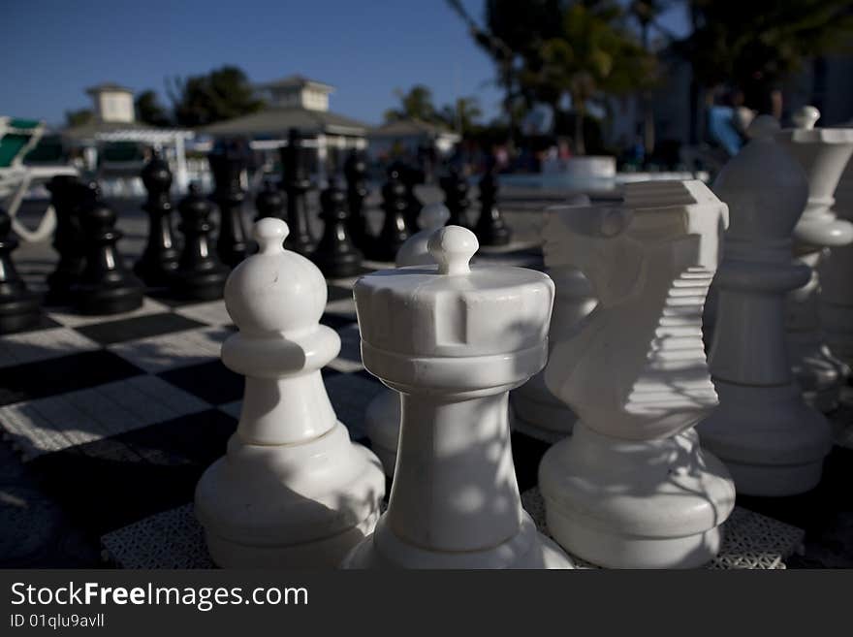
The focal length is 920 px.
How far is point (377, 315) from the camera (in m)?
0.980
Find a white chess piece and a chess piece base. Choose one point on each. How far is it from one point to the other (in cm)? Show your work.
White chess piece: pixel (638, 385), depth ≈ 118.2 cm
Chess piece base: pixel (483, 558), depth ≈ 105.1 cm
Gap across the image ≈ 28.1 cm
Depth gap = 118.2 - 105.1 = 13.1 cm
Distance = sqrt(gap across the image^2 + depth gap^2) = sqrt(28.1^2 + 13.1^2) = 31.0 cm
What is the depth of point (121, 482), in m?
1.451
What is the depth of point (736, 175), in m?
1.357
